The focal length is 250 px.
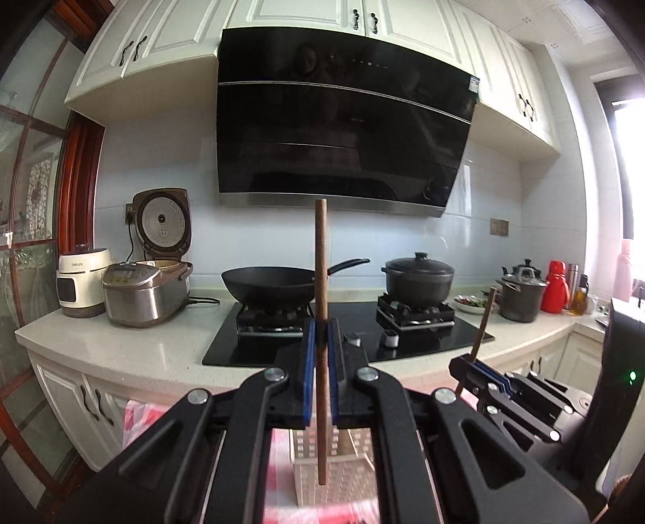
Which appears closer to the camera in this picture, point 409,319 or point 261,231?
point 409,319

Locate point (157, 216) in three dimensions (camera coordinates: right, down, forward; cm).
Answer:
(-61.9, -18.6, 78.0)

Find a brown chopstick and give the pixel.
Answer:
[321,322]

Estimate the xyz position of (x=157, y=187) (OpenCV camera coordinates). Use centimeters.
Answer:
(-70.4, -33.5, 86.0)

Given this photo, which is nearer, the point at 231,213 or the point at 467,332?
the point at 467,332

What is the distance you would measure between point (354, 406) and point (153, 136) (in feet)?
4.030

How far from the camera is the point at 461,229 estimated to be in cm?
111.3

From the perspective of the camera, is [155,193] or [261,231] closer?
[155,193]

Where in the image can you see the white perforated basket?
(334, 480)

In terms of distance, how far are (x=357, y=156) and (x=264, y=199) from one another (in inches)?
14.13

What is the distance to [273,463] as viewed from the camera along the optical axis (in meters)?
0.324

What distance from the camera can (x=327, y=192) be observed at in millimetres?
864

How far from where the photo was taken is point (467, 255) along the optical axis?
3.742 ft

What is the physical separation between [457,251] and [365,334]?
76.5 cm

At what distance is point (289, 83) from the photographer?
23.82 inches

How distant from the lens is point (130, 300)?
1.790 feet

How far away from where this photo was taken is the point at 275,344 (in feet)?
1.967

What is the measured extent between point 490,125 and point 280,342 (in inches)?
48.48

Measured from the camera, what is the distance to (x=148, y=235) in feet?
2.637
